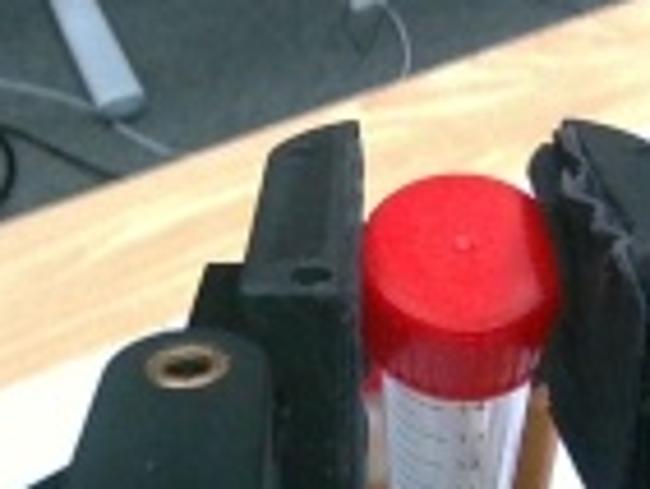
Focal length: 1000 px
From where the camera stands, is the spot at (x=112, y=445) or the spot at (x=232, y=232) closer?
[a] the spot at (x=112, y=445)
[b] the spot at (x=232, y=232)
[a] the spot at (x=112, y=445)
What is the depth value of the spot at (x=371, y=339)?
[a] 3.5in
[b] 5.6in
[a] 3.5in
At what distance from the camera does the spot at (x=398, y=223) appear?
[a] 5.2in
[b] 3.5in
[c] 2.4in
[b] 3.5in
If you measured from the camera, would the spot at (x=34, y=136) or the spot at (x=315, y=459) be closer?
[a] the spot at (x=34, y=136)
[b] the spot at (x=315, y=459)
[b] the spot at (x=315, y=459)
